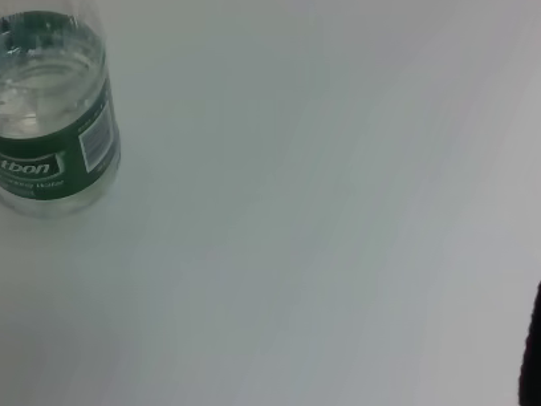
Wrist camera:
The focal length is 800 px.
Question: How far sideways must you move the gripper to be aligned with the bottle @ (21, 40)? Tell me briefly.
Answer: Best guess: 6.4 cm to the left.

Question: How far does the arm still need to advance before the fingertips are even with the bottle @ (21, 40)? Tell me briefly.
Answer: Approx. 16.4 cm.

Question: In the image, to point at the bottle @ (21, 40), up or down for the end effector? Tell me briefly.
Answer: It's up.

